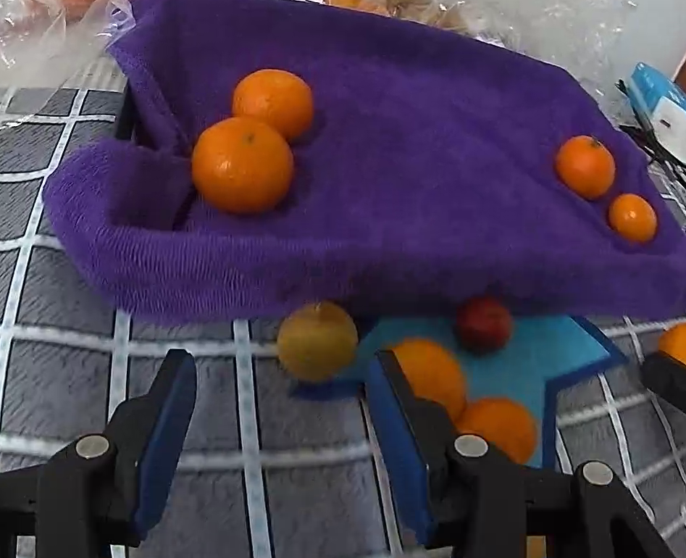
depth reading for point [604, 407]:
18.2 centimetres
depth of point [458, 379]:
14.1 centimetres
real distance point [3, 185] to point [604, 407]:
29.8 centimetres
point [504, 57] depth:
30.4 centimetres
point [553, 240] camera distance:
22.9 centimetres
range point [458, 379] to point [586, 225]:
16.9 centimetres
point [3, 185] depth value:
15.3 centimetres
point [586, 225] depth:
24.8 centimetres
